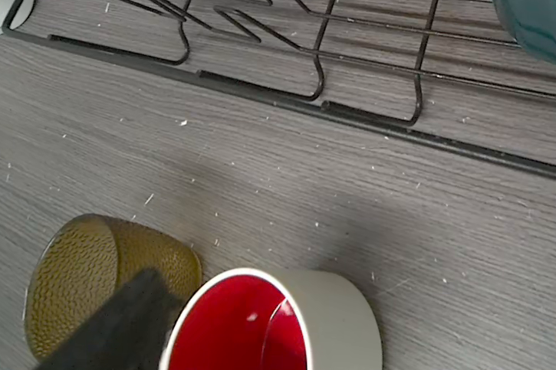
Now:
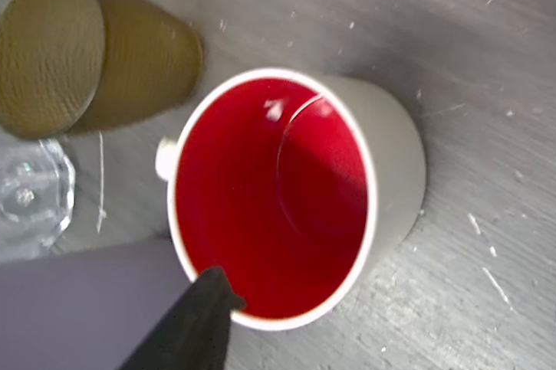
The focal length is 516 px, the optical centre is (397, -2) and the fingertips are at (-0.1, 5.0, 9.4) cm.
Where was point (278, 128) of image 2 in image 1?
[262, 327]
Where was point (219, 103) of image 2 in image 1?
[199, 304]
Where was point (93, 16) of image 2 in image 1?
[111, 250]
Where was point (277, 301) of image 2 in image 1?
out of view
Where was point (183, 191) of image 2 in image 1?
out of view
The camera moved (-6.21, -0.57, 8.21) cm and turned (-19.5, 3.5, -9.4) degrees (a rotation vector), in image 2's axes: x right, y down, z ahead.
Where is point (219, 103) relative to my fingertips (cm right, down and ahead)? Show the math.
Same point in image 1: (199, 304)
Lens distortion: small
Without the rotation = (199, 304) rotated by (19.5, -3.5, 9.4) degrees = (158, 71)
Parallax in x = 158 − 219 = -61 px
Pixels from centre = 158 − 397 = -239 px
Depth = (focal length × move right − pixels from centre × move ahead) ÷ parallax = (516 × (-6.21) − (-239) × 8.21) ÷ (-61) = (-3204.36 − (-1962.19)) ÷ (-61) = -1242.17 ÷ (-61) = 20.4 cm
Right of the camera ≈ -7.0 cm
Down from the camera ≈ 3.8 cm
Offset = (right, down, depth) − fingertips = (-7.0, 3.8, 20.4) − (-0.1, 5.0, 9.4) = (-6.9, -1.2, 11.0) cm
Between the fingers? no
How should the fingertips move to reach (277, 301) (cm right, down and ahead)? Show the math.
Same point in image 1: out of view, so can't triangulate
Depth ≈ 19.3 cm
Right of the camera ≈ -4.5 cm
Down from the camera ≈ 10.6 cm
Offset = (right, down, depth) − fingertips = (-4.5, 10.6, 19.3) − (-0.1, 5.0, 9.4) = (-4.4, 5.6, 9.9) cm
Between the fingers? no
